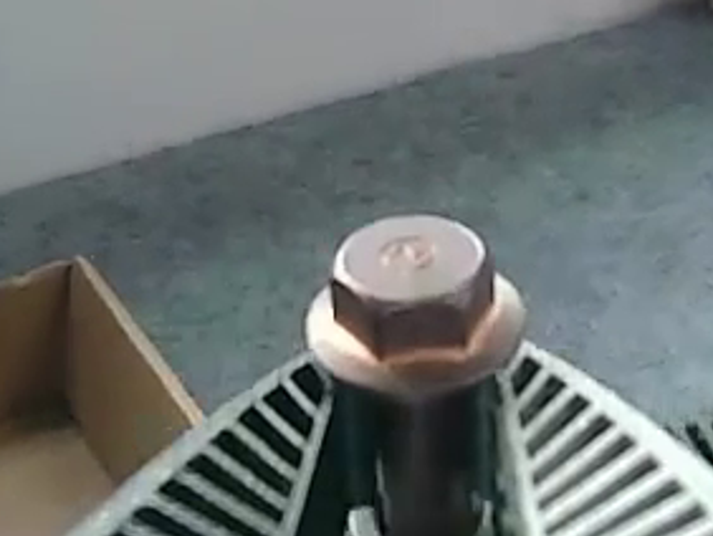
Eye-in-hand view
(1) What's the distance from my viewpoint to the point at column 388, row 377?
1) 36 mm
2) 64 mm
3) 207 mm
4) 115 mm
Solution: 4
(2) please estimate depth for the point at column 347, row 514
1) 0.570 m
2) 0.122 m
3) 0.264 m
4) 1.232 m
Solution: 2
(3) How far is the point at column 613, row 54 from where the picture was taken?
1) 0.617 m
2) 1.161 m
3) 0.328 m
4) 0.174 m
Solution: 1
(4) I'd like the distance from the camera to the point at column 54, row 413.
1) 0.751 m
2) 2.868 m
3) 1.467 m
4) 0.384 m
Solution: 4
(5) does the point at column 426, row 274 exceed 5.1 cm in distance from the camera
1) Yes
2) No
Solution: 1
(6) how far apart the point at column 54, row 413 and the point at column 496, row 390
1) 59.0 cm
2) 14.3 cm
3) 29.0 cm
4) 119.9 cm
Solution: 3
